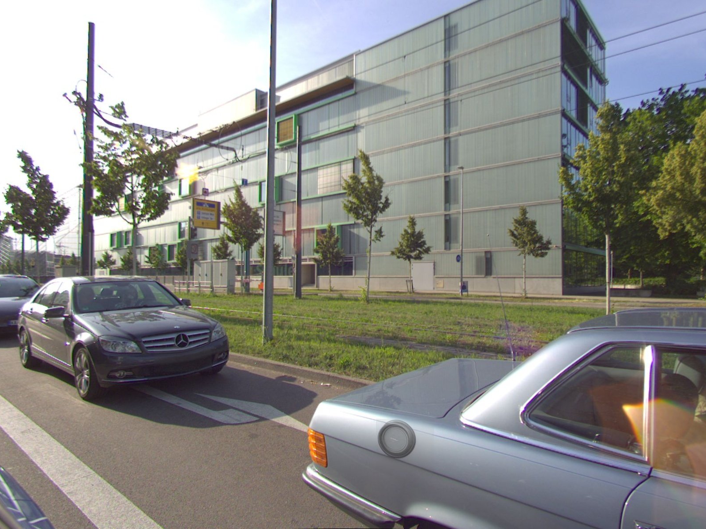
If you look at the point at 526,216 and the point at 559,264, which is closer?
the point at 526,216

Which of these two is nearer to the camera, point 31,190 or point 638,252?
point 31,190

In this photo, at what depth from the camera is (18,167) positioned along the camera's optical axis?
19.2 meters

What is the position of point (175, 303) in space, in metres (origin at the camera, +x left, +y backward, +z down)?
(2.75, -6.84, 0.59)

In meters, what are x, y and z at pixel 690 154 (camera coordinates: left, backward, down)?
(-17.73, -23.19, -5.64)

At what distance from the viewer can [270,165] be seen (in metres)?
8.04

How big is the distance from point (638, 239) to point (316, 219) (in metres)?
33.1

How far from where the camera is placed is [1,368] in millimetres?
6905

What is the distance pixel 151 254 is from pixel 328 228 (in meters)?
39.7

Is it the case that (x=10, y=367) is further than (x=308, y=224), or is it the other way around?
(x=308, y=224)

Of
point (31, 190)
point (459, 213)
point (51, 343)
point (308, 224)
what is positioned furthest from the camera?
point (308, 224)

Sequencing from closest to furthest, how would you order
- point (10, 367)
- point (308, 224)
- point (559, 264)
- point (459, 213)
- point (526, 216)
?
1. point (10, 367)
2. point (526, 216)
3. point (559, 264)
4. point (459, 213)
5. point (308, 224)

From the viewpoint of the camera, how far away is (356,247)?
161 feet

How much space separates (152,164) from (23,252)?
6004 centimetres

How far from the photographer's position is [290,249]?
56608 mm

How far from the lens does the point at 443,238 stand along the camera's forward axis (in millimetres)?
42085

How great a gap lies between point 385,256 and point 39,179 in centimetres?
3223

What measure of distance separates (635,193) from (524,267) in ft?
81.8

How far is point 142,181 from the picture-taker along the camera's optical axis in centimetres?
1325

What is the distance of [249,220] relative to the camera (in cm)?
2715

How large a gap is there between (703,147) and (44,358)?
29.0 meters

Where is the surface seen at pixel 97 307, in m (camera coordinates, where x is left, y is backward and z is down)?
(3.91, -6.72, 0.64)

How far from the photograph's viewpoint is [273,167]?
8.09 metres
